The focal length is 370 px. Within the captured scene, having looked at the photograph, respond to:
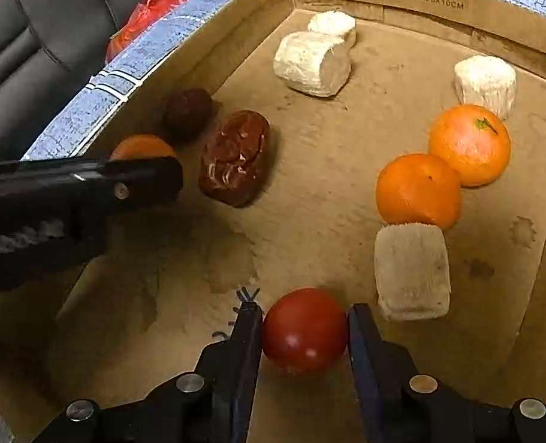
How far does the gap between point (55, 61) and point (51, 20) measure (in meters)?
0.114

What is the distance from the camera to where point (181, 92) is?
187mm

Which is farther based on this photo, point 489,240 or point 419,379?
point 489,240

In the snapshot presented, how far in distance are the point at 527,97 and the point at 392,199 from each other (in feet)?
0.386

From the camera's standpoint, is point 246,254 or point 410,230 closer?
point 410,230

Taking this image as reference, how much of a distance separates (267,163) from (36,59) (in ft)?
2.984

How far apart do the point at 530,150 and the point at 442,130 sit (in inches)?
2.30

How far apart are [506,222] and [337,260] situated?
2.97 inches

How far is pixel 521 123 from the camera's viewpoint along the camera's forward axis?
0.501 feet

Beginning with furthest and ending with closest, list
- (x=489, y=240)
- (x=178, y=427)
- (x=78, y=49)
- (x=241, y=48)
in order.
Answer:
(x=78, y=49), (x=241, y=48), (x=489, y=240), (x=178, y=427)

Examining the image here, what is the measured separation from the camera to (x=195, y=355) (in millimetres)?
139

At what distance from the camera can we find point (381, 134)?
165mm

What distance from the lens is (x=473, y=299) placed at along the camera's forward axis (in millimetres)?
125

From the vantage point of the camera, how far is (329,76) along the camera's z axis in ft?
0.551

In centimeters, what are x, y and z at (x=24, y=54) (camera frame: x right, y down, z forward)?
(-64.3, -41.8, 70.7)

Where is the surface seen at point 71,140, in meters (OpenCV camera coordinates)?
(-0.131, -0.051, 0.208)

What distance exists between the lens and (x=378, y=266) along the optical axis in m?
0.121

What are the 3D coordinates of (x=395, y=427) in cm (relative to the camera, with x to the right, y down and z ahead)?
(2.5, 4.3, 6.5)

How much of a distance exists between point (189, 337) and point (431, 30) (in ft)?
0.704

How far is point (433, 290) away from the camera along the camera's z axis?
0.355 feet

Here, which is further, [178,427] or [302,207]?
[302,207]

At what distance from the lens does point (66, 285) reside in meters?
0.165

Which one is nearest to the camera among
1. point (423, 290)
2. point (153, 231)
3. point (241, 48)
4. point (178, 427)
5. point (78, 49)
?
point (178, 427)
